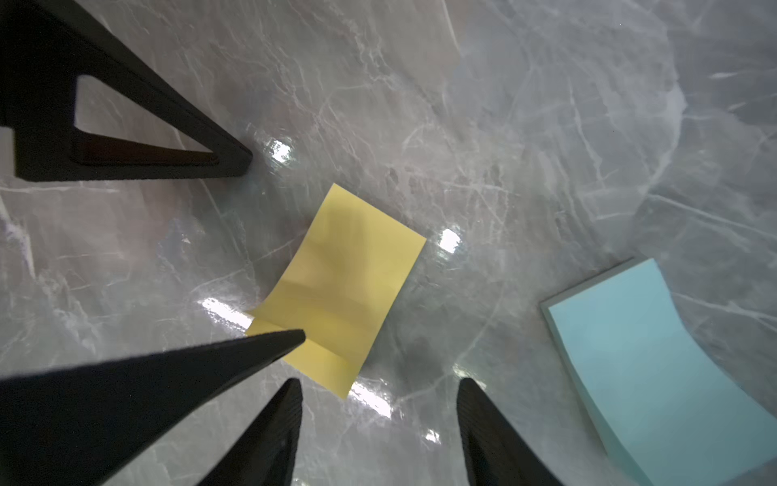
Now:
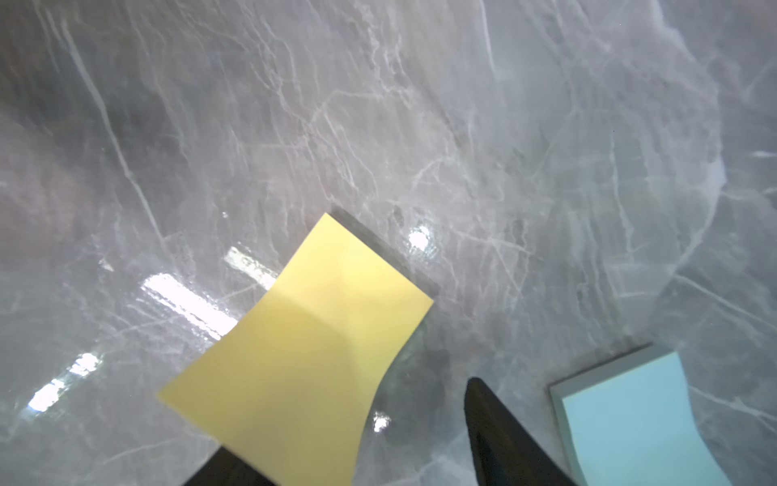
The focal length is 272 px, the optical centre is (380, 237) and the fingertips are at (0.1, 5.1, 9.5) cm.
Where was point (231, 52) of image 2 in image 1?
[258, 73]
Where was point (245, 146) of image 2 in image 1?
[274, 139]
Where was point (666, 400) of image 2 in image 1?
[649, 302]
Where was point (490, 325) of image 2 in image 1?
[480, 255]
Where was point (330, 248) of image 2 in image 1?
[342, 204]
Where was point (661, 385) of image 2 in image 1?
[641, 290]
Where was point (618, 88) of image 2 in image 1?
[570, 43]
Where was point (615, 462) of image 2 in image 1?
[606, 361]
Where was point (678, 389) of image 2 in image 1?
[659, 293]
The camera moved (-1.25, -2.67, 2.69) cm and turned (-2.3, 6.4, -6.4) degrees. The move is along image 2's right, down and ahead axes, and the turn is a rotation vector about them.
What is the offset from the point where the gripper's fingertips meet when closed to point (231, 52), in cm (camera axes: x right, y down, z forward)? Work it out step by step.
Same point in image 1: (258, 73)
Lens distortion: small, but non-square pixels can throw off triangulation
Depth by eye ≈ 10.5 cm
Right of the camera ≈ -5.7 cm
Down from the camera ≈ -6.6 cm
From the fingertips = (right, down, depth) − fingertips = (-5.7, -6.6, 10.5) − (0.1, 5.1, 9.5) = (-5.8, -11.7, 1.0) cm
Would closing now pinch that exact spot? no
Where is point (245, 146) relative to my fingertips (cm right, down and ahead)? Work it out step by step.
Same point in image 1: (274, 139)
Lens distortion: small, but non-square pixels can throw off triangulation
Depth by eye ≈ 10.6 cm
Right of the camera ≈ -5.2 cm
Down from the camera ≈ -3.3 cm
From the fingertips = (right, down, depth) − fingertips = (-5.2, -3.3, 10.6) − (0.1, 5.1, 9.5) = (-5.3, -8.4, 1.1) cm
Would closing now pinch that exact spot? no
